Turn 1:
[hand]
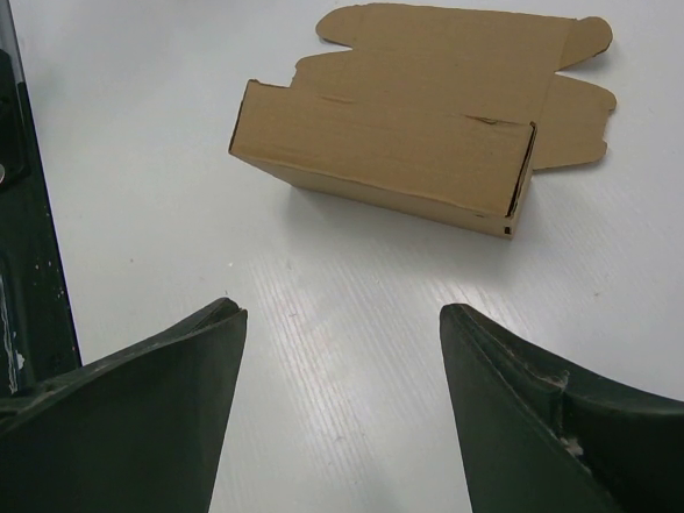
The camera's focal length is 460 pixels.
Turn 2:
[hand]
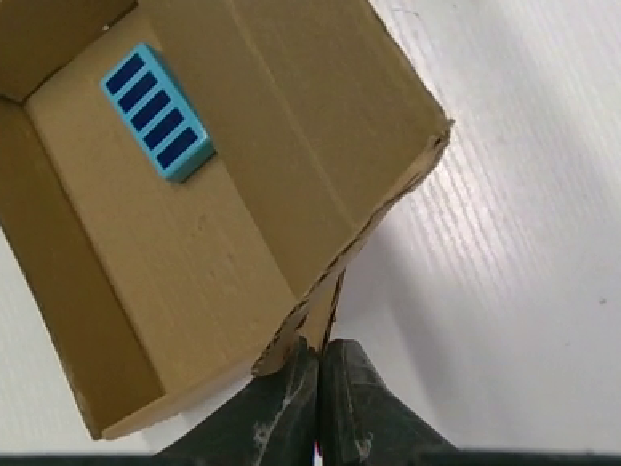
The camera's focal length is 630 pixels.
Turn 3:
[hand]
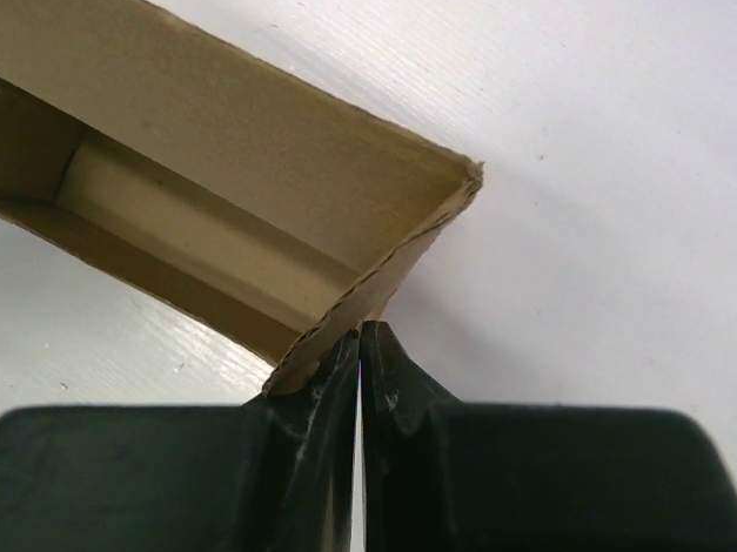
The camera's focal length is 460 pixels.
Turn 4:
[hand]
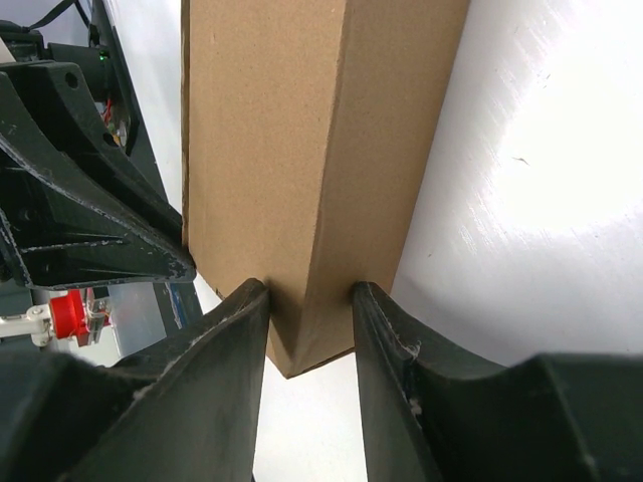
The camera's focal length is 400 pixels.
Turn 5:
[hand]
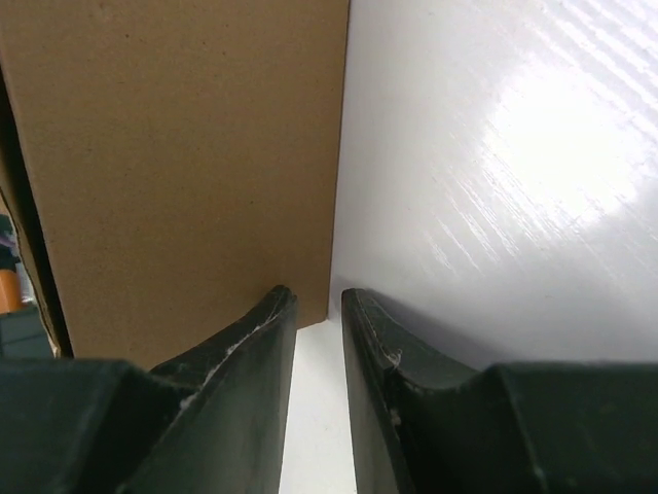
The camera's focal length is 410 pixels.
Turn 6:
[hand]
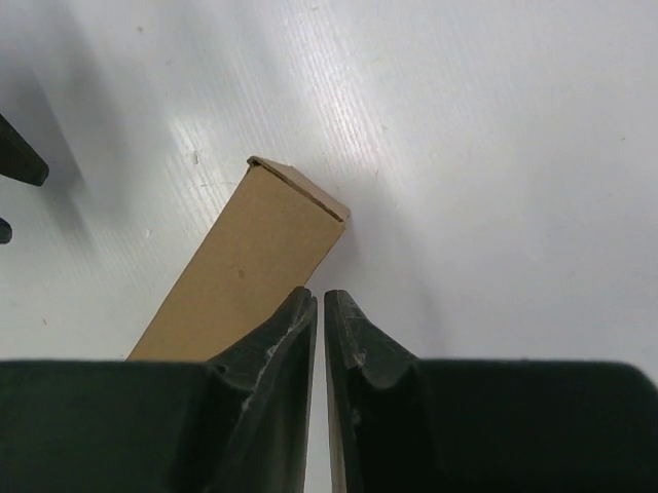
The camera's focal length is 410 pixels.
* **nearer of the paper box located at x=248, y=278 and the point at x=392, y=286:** paper box located at x=248, y=278
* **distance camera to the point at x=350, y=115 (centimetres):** 26.1
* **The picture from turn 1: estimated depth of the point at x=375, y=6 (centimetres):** 41.3
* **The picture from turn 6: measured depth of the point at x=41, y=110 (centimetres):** 27.5
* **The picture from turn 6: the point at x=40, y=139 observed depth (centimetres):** 27.8
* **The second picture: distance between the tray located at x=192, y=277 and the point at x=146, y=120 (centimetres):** 7.4
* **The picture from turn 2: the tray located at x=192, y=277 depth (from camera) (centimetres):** 29.3
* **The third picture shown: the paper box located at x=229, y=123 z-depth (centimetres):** 13.1
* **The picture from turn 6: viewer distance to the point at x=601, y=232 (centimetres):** 26.2
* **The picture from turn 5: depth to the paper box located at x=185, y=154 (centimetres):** 11.1
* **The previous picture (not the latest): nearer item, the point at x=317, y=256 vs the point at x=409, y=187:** point at x=409, y=187
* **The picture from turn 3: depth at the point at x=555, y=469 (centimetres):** 3.2
